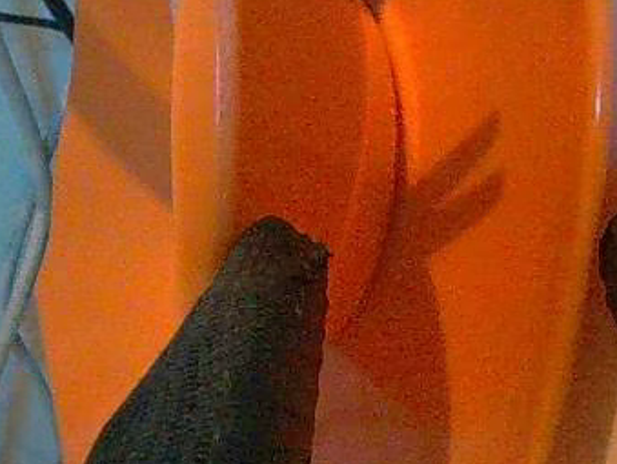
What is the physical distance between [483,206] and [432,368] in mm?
28

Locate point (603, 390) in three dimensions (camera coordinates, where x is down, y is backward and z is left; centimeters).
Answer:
(2.1, -9.5, -3.9)

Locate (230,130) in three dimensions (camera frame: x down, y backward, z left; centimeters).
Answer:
(-1.3, -9.9, 1.0)

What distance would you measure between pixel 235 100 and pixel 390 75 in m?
0.067

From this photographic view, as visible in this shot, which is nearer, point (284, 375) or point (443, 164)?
point (284, 375)

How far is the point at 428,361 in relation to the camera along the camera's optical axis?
4.81 inches

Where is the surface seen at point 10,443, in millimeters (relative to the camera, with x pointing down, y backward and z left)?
(110, -419, 154)

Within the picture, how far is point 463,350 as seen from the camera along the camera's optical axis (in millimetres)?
114

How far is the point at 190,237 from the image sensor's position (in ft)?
0.329

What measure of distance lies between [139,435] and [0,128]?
0.322m

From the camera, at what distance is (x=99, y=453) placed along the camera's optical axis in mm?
68

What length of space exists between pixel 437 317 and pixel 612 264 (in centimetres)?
3.7

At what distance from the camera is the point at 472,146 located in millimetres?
129

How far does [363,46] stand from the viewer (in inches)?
5.92

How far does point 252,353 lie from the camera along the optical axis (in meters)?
0.073

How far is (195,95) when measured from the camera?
10.0 cm

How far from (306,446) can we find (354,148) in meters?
0.071

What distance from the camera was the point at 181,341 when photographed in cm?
7.6
